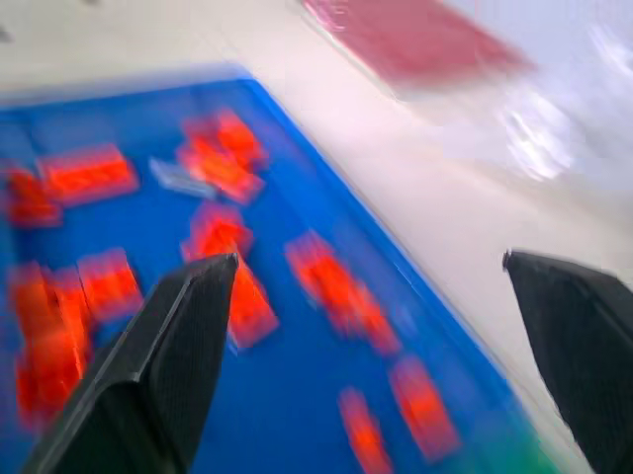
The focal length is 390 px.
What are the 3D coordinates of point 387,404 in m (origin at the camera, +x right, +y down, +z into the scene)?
(0.043, 0.096, 0.223)

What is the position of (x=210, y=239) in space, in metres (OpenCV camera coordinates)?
(-0.073, 0.002, 0.281)

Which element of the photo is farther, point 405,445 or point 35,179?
point 35,179

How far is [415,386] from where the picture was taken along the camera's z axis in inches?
9.04

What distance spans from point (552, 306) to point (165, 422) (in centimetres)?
7.8

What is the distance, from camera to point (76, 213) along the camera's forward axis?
0.906 feet

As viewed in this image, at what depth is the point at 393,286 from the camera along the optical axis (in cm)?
27.2

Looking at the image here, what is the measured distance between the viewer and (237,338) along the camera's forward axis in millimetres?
235

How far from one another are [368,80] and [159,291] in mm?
498

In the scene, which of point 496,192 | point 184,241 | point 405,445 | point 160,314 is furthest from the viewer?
point 496,192

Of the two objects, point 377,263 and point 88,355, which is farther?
point 377,263

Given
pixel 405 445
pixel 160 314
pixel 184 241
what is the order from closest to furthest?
pixel 160 314 < pixel 405 445 < pixel 184 241

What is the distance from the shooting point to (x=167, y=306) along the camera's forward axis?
0.068 m

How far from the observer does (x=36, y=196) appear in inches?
10.81

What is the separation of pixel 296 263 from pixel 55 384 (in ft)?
0.509

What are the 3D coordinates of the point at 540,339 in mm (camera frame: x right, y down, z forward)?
(51, 23, 86)

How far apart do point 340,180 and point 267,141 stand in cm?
7.8

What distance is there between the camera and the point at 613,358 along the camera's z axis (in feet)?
0.211

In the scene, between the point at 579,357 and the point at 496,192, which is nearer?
the point at 579,357

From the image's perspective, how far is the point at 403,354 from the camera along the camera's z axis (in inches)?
9.54

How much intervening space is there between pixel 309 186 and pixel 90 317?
186 mm

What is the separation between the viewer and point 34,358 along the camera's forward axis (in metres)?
0.204

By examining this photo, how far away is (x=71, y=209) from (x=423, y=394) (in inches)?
10.52
